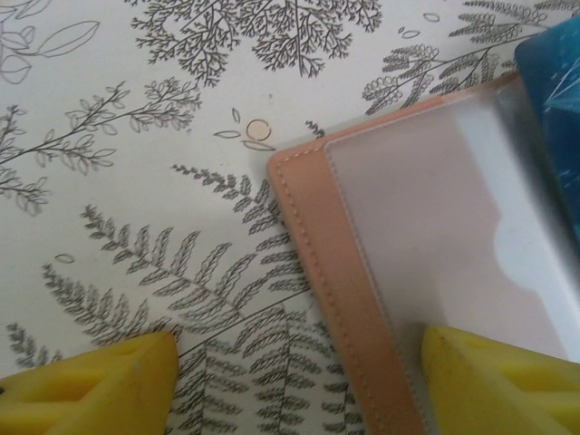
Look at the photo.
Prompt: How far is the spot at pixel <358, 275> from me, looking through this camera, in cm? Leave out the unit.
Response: 10.3

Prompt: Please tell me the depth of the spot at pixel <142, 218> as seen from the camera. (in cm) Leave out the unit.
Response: 10.4

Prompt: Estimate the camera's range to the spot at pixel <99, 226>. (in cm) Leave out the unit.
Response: 10.3

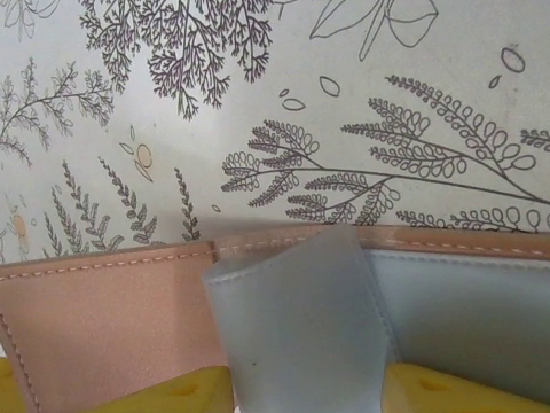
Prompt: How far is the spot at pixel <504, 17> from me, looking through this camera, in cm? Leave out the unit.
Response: 6.7

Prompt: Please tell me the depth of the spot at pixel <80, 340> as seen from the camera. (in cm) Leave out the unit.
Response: 11.6

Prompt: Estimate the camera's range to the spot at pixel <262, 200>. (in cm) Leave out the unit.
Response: 11.1

